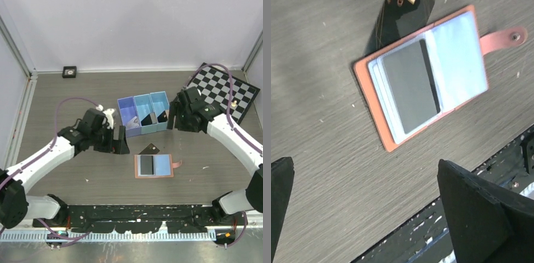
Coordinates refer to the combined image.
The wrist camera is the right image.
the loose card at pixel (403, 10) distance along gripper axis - 17.0 cm
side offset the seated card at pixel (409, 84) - 4.5 cm to the right
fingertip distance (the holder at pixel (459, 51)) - 20.1 cm
